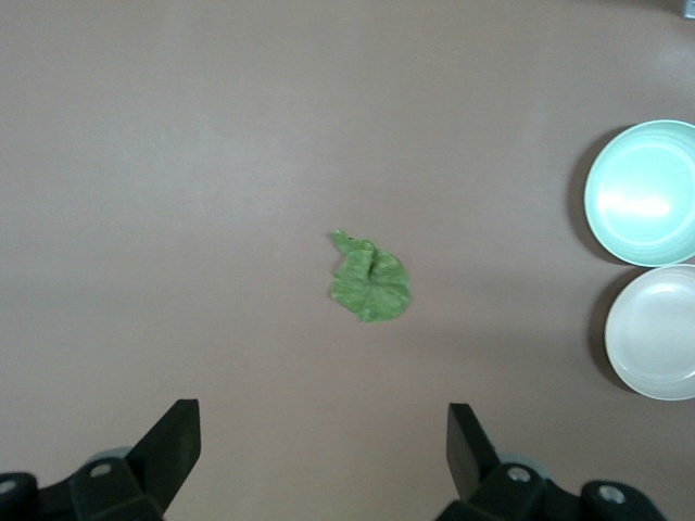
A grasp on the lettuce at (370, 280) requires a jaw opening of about 107mm.
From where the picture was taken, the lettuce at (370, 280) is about 610mm away.
